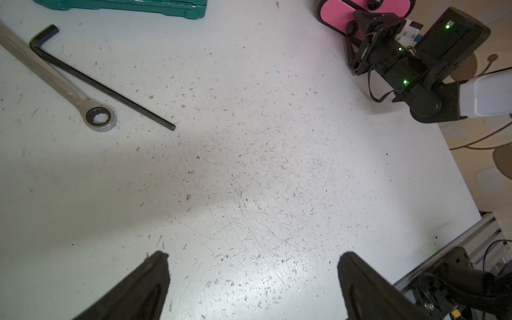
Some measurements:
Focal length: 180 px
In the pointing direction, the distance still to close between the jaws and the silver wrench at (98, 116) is 6.8 in.
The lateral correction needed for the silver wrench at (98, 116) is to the left.
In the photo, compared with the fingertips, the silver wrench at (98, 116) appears higher.
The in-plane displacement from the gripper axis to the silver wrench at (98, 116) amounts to 8.1 in left and 1.1 in up.
